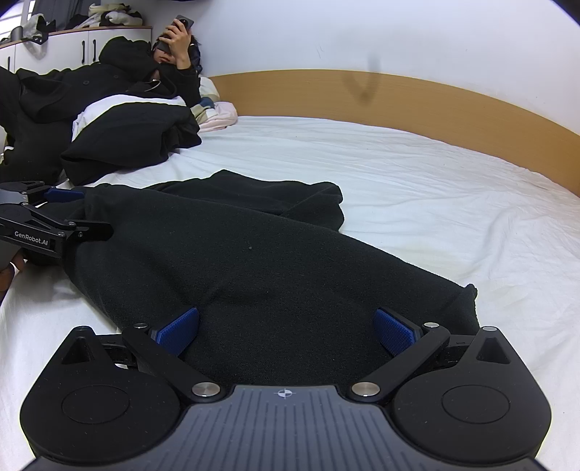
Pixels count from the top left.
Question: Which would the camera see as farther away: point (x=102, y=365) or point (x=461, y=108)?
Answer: Point (x=461, y=108) is deeper.

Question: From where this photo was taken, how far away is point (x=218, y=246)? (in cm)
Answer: Roughly 16.7 cm.

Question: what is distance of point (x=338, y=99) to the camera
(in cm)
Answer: It's roughly 78.9 cm from the lens.

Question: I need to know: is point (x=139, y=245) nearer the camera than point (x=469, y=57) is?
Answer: yes

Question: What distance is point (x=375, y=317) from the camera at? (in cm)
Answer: 13.1 cm from the camera.

